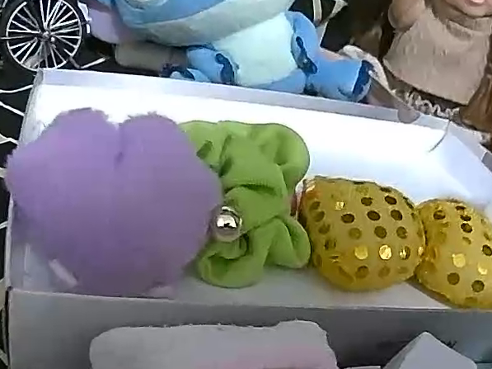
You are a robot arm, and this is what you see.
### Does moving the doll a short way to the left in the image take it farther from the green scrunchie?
No

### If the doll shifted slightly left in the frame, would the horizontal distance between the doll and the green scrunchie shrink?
Yes

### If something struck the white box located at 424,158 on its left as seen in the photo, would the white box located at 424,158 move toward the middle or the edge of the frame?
The edge

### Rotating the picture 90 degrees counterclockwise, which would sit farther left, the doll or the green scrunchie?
The doll

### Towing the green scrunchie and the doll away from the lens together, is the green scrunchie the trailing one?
Yes

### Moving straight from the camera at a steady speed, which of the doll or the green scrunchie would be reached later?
The doll

